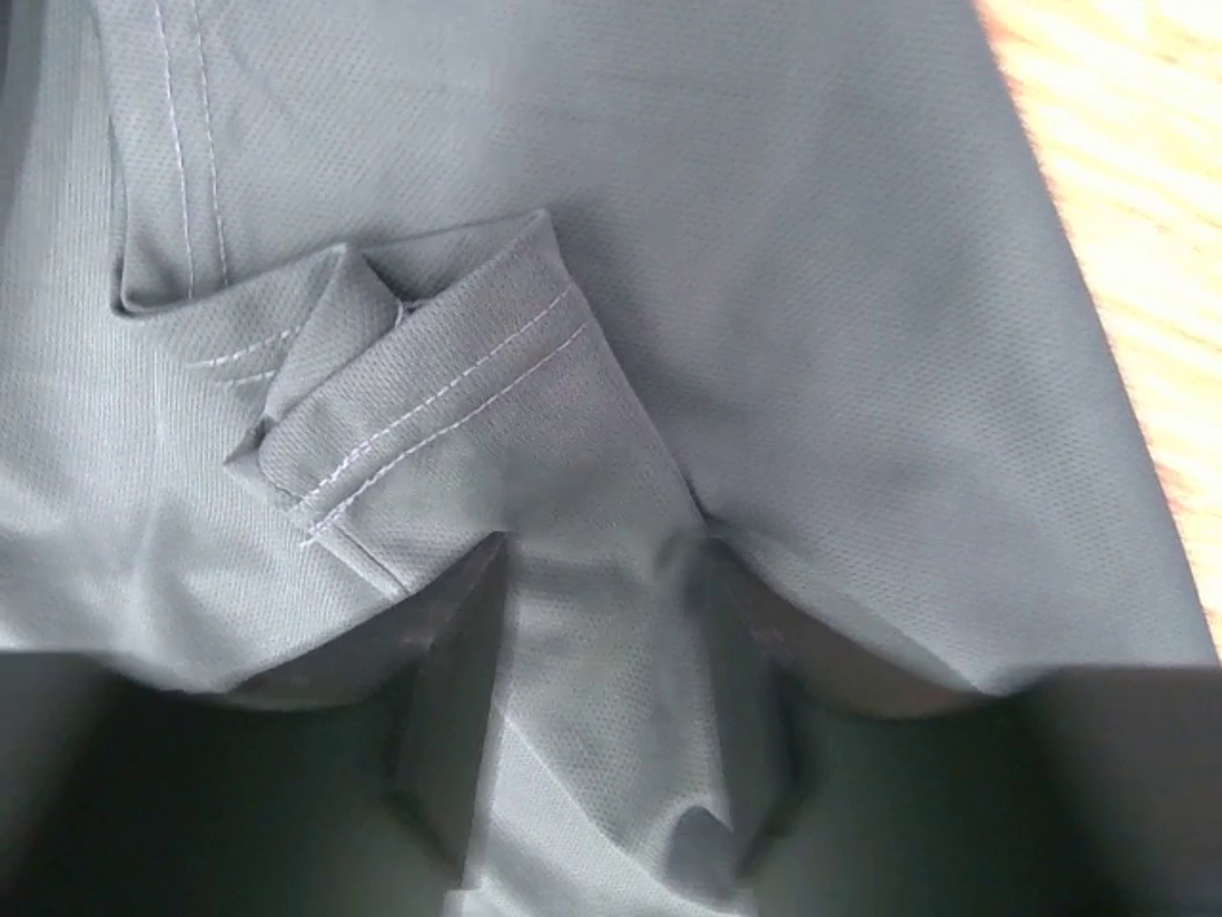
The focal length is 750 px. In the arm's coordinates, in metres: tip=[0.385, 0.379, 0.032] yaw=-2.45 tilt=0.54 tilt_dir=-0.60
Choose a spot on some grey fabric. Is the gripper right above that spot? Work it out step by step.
Grey fabric: pixel (379, 281)
Going straight down, the gripper lands at: (599, 547)
Offset right in the image: about -0.040 m
Offset up in the image: about 0.052 m
Image right, in the arm's axes = (cos(yaw), sin(yaw)) = (cos(-2.45), sin(-2.45)) = (-0.770, -0.638)
Image up, in the arm's axes = (-sin(yaw), cos(yaw)) = (0.638, -0.770)
Move = offset right * image right + offset up * image up = -0.040 * (-0.770, -0.638) + 0.052 * (0.638, -0.770) = (0.064, -0.015) m
New position = tip + move = (0.385, 0.379) + (0.064, -0.015) = (0.449, 0.364) m
Distance to move = sqrt(0.064^2 + (-0.015)^2) = 0.066 m
Lined up (within 0.02 m)? 0.066 >= 0.02, so no
